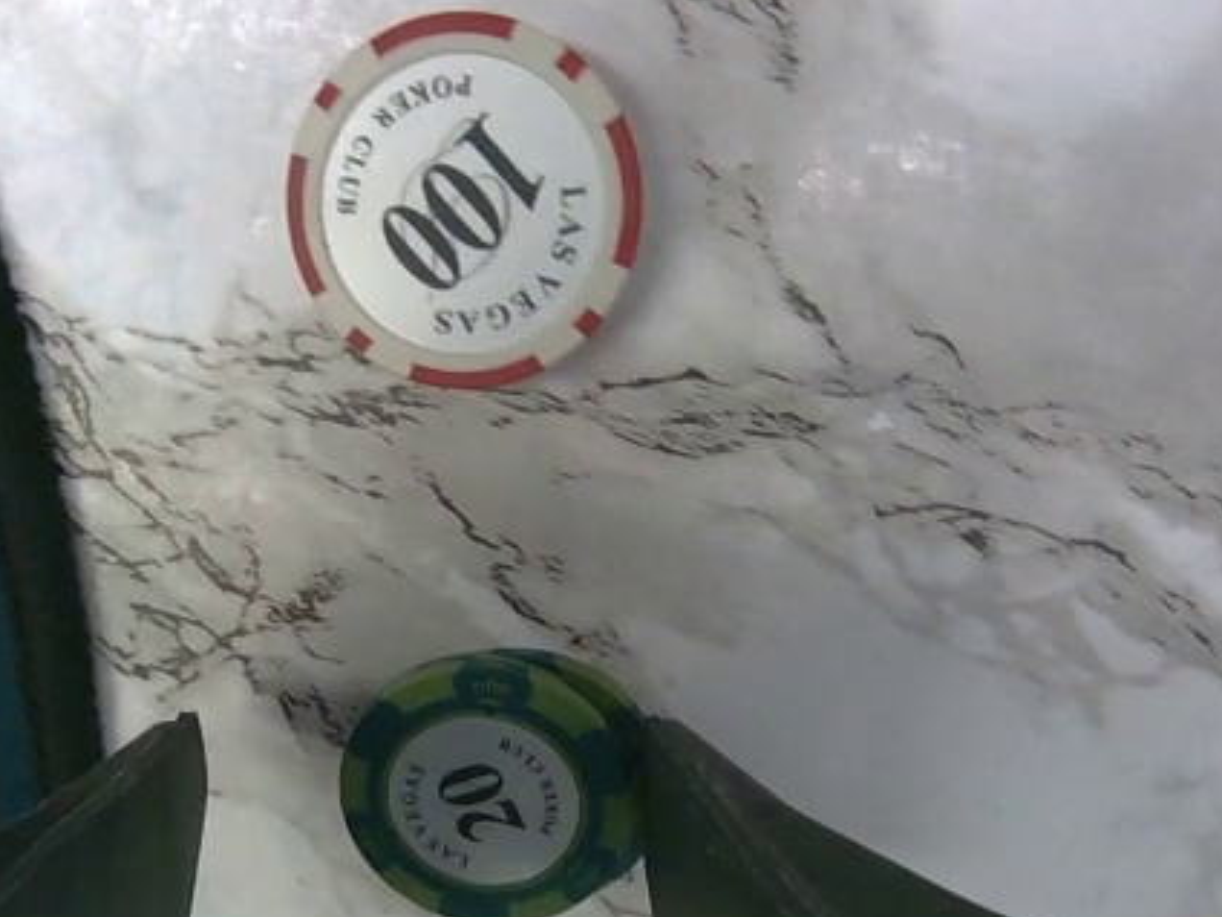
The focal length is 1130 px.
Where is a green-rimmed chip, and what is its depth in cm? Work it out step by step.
Location: (488, 780)
Edges: (348, 818), (622, 763)
Size in pixels = √((622 − 348)² + (818 − 763)²) = 279 px
Real size ≈ 3.9 cm
Depth = focal length × real size ÷ size in pixels = 1130 × 3.9 ÷ 279 = 15.8 cm
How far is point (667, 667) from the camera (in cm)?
15.1
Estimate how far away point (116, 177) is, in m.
0.139
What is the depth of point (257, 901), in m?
0.177
